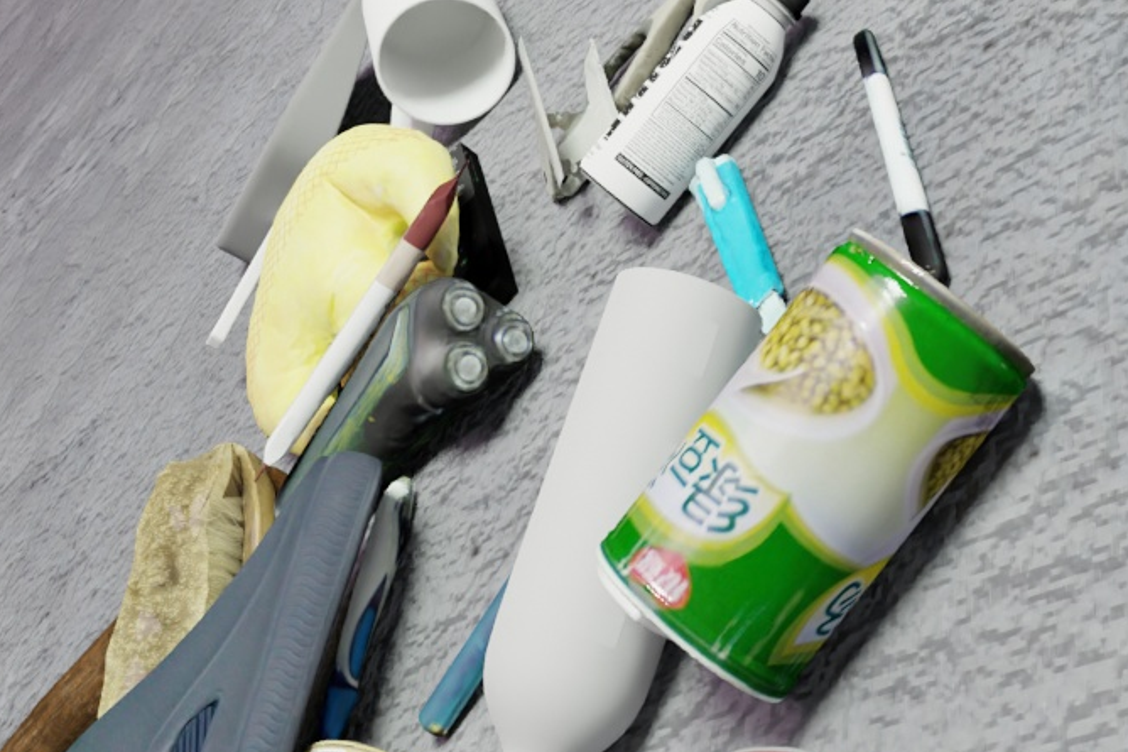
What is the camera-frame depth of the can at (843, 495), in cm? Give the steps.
Opposite edges: (950, 292), (677, 647)
Real span parallel to the image plane ~ 12.6 cm
Apparent span = sqrt((950 - 677)**2 + (647 - 292)**2) = 448 px
Focal length ~ 1550 px
Distance = focal length * real span / apparent span = 1550 * 12.6 / 448 = 43.6 cm
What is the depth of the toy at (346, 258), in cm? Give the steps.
Opposite edges: (244, 354), (455, 162)
Real span parallel to the image plane ~ 13.9 cm
Apparent span = sqrt((455 - 244)**2 + (354 - 162)**2) = 285 px
Distance = focal length * real span / apparent span = 1550 * 13.9 / 285 = 75.6 cm
